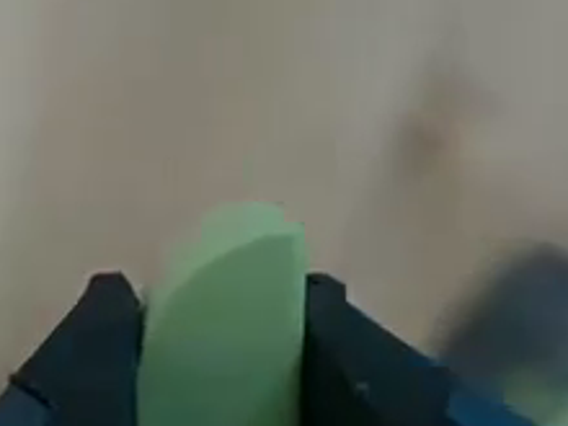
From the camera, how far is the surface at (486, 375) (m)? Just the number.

0.382

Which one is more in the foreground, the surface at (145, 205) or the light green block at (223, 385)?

light green block at (223, 385)

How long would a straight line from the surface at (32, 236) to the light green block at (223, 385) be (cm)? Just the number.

23.5

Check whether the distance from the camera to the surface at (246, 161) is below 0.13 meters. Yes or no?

No

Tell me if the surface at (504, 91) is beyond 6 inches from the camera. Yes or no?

Yes

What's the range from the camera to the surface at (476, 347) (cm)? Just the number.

38.5

